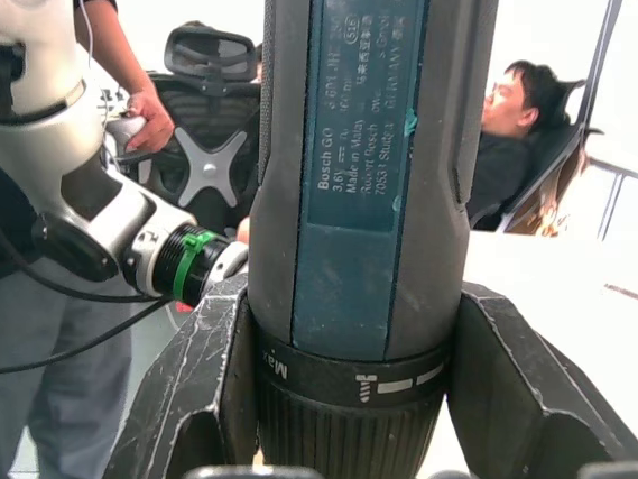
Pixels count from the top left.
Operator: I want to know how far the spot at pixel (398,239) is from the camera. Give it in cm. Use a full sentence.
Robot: The range from the camera to the spot at pixel (398,239) is 6.5 centimetres.
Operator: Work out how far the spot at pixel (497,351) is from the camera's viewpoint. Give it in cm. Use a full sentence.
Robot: Along the camera's viewing axis, the spot at pixel (497,351) is 6.7 centimetres out.
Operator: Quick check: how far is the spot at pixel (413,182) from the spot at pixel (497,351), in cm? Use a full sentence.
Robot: Going straight from the spot at pixel (413,182) to the spot at pixel (497,351) covers 2.9 centimetres.
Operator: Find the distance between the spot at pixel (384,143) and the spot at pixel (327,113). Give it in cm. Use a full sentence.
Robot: The direct distance between the spot at pixel (384,143) and the spot at pixel (327,113) works out to 0.9 centimetres.
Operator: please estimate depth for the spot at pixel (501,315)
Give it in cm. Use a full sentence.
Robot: The picture puts the spot at pixel (501,315) at a depth of 7.2 centimetres.
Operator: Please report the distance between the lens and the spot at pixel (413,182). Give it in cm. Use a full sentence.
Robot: The spot at pixel (413,182) is at a depth of 6.3 centimetres.
